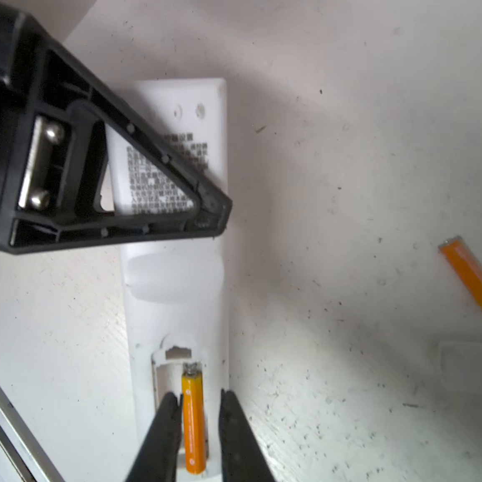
<question>Check whether the end effector's approach axis comes within 0.9 in of the battery @ x=194, y=424.</question>
<answer>nope</answer>
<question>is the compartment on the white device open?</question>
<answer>Yes, its compartment is open.</answer>
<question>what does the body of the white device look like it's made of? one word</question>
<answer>Plastic</answer>
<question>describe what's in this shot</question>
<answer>A white remote-like device with an orange battery in its open compartment lies on a pale speckled surface, with black gripper parts over it and another orange battery off to the right.</answer>
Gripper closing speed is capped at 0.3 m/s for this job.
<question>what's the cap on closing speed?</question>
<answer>0.3 m/s</answer>
<question>Is the gripper going to be short of the remote @ x=177, y=285 even after moving 3 in in the direction it points?</question>
<answer>nope</answer>
<question>Give me the range from the camera to the battery @ x=194, y=424. Measure in inches. No need to be exact. Tell me briefly.</question>
<answer>Around 5 in.</answer>
